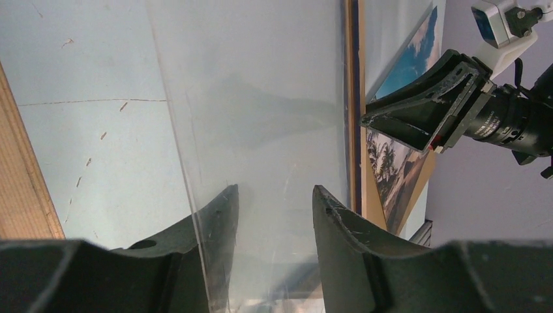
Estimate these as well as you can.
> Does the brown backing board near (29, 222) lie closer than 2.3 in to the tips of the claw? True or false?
False.
